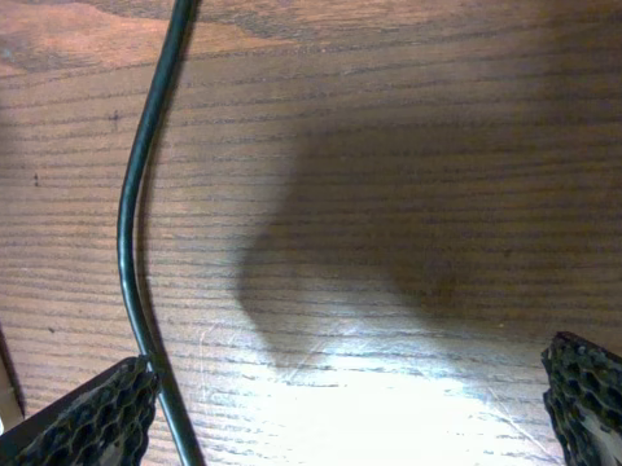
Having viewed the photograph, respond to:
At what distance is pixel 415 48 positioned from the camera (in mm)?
109

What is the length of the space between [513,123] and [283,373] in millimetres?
95

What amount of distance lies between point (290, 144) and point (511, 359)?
3.31 inches

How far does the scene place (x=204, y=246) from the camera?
132 millimetres

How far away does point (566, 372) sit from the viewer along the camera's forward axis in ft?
0.28

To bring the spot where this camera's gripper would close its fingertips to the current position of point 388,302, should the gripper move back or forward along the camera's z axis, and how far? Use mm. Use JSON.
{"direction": "forward", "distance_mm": 22}

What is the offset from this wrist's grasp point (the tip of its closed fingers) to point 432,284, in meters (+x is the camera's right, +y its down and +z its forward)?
(0.028, -0.021, 0.018)

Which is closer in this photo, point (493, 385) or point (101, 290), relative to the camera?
point (493, 385)

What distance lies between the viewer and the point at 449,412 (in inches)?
4.50

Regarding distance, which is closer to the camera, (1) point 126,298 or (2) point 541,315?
(2) point 541,315

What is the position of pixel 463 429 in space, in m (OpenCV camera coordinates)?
(0.042, 0.054, 0.114)

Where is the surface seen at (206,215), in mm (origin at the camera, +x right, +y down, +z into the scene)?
(-32, -5, 130)

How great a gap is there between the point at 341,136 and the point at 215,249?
0.05 m

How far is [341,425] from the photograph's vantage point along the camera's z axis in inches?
4.87

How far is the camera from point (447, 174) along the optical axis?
0.359 ft

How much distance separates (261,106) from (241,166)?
1.8 centimetres

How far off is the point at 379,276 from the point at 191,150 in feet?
0.22

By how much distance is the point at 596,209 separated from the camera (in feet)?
0.33

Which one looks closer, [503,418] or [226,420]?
[503,418]

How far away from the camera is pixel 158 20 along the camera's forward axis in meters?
0.13

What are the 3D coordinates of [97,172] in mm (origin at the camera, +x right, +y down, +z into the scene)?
(-69, -20, 141)

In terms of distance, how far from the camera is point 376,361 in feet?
0.39

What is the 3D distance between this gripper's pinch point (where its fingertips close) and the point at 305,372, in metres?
0.03

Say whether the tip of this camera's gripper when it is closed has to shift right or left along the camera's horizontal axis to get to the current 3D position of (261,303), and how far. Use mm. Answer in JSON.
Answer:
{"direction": "left", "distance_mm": 20}

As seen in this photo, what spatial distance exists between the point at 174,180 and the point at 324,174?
0.158 ft
